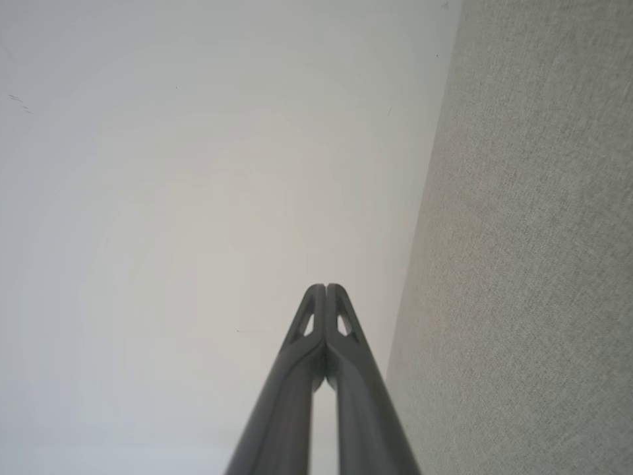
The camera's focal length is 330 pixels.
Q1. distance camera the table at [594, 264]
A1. Approximately 5.6 inches

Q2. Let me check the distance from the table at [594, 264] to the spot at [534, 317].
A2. Approximately 2.0 inches

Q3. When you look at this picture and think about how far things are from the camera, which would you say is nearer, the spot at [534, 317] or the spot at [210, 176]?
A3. The spot at [534, 317]

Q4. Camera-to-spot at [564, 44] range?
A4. Approximately 6.2 inches

